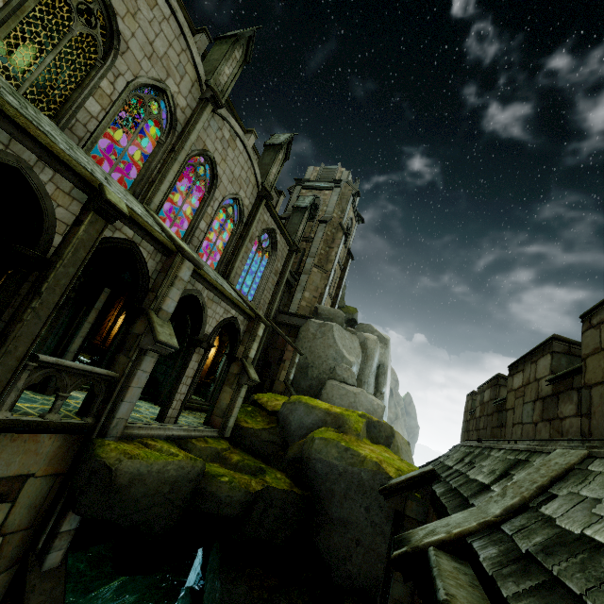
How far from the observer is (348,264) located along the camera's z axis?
31.4 meters

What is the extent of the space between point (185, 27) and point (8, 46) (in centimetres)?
3509

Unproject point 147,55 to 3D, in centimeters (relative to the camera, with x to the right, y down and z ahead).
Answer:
(-553, -885, 1083)

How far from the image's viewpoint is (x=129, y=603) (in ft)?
48.6

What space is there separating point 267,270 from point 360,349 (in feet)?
31.3

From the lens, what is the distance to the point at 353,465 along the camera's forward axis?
1079 cm

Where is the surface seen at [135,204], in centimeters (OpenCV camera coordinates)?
(-538, -315, 975)

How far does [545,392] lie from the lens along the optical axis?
17.7ft

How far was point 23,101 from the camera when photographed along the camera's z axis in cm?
716

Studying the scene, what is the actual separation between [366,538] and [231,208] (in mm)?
17382

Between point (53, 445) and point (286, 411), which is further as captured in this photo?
point (286, 411)

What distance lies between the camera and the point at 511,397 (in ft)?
23.5

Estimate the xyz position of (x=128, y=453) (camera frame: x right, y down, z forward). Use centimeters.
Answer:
(-437, 382, 762)

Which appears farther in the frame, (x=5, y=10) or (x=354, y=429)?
(x=354, y=429)

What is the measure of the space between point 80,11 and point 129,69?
13822mm

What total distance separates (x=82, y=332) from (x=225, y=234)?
9.82 metres

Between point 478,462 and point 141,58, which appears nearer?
point 478,462

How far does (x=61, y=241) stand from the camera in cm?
692

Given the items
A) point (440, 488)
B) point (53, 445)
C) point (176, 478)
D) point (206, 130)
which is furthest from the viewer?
point (206, 130)

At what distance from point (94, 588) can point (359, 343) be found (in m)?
22.7

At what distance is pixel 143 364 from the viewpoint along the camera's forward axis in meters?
8.59

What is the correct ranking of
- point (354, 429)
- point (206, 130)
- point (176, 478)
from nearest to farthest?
point (176, 478) < point (354, 429) < point (206, 130)

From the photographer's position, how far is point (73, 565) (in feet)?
60.1
